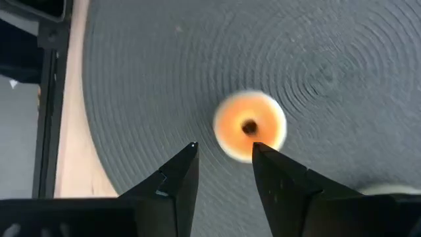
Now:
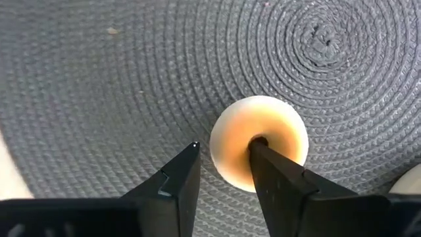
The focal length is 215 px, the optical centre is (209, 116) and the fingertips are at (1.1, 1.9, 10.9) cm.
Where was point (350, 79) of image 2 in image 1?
[339, 110]
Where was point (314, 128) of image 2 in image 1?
[303, 140]
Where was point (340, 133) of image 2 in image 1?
[321, 148]
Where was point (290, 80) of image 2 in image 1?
[295, 100]
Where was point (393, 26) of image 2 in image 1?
[381, 81]
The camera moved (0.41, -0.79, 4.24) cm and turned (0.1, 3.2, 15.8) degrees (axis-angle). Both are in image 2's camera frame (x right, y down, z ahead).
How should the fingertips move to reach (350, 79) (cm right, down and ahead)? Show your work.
Same point in image 1: (339, 110)
Lens distortion: small
Without the rotation = (339, 110) rotated by (-0.1, -3.2, -15.8) degrees = (317, 78)
Disparity in x = 317 - 350 = -33 px
Pixels from centre = 317 - 209 = 108 px
Depth = (focal length * move right - pixels from centre * move ahead) / disparity = (215 * 0.41 - 108 * 4.24) / (-33) = (88.15 - 457.92) / (-33) = -369.77 / (-33) = 11.2 cm
Right of the camera ~ 7.5 cm
Down from the camera ~ -2.0 cm
From the fingertips = (right, down, depth) - fingertips = (7.5, -2.0, 11.2) - (1.1, 1.9, 10.9) = (6.4, -3.9, 0.3) cm
Between the fingers? no
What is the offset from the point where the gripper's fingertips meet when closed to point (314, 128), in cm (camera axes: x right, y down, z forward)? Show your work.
Same point in image 1: (303, 140)
Lens distortion: small
Without the rotation = (303, 140) rotated by (-0.1, -3.2, -15.8) degrees = (292, 116)
Disparity in x = 292 - 314 = -22 px
Pixels from centre = 292 - 209 = 83 px
Depth = (focal length * move right - pixels from centre * move ahead) / disparity = (215 * 0.41 - 83 * 4.24) / (-22) = (88.15 - 351.92) / (-22) = -263.77 / (-22) = 12.0 cm
Right of the camera = (x - centre x) * depth / focal length = (314 - 209) * 12.0 / 215 = 5.9 cm
Down from the camera = (y - centre y) * depth / focal length = (128 - 116) * 12.0 / 215 = 0.7 cm
From the fingertips = (right, down, depth) - fingertips = (5.9, 0.7, 12.0) - (1.1, 1.9, 10.9) = (4.8, -1.2, 1.1) cm
Between the fingers? maybe
